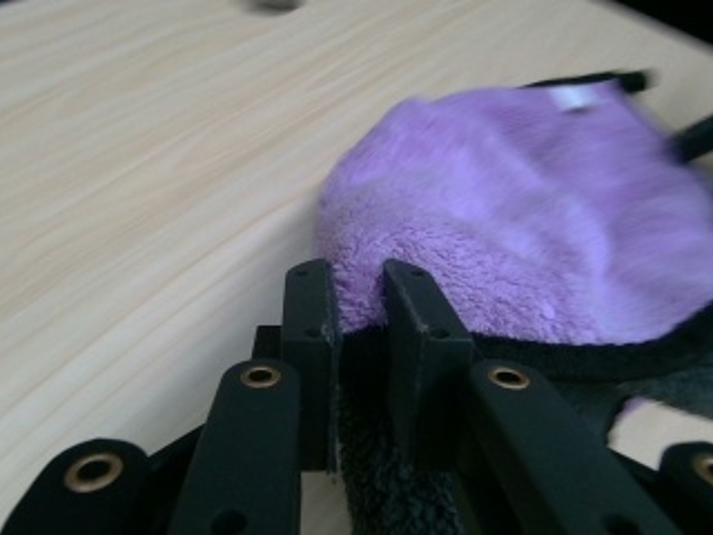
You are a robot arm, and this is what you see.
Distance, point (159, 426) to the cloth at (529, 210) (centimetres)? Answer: The segment joining point (159, 426) and the cloth at (529, 210) has a length of 17.4 centimeters.
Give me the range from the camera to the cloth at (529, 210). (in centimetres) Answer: Measured from the camera, the cloth at (529, 210) is 21.9 centimeters away.
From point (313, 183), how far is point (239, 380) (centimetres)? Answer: The direct distance between point (313, 183) and point (239, 380) works out to 18.4 centimeters.
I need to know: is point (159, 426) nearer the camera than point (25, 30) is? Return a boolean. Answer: True
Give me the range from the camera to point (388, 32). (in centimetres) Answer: Relative to the camera, point (388, 32) sits at a depth of 35.1 centimeters.
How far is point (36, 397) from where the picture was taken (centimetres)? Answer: From the viewpoint of this photo, point (36, 397) is 15.7 centimeters away.
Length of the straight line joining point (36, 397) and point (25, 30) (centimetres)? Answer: From point (36, 397) to point (25, 30) it is 24.3 centimeters.
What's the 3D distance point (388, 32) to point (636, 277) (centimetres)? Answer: Measured point to point, point (388, 32) and point (636, 277) are 24.0 centimeters apart.
